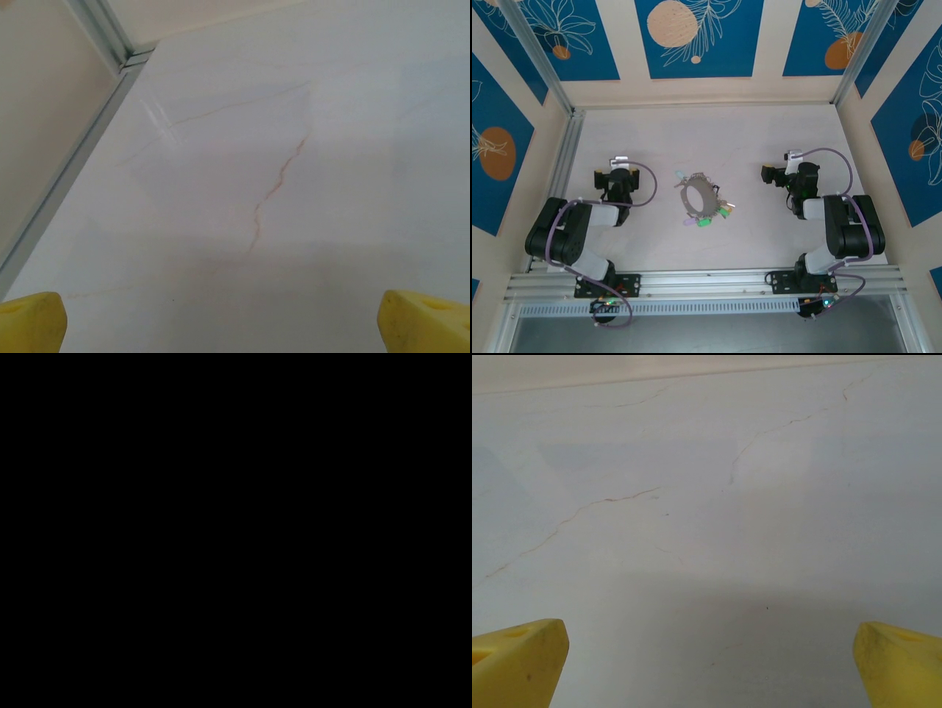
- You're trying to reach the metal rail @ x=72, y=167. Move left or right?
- Left.
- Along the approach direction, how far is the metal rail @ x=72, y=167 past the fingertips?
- 245 millimetres.
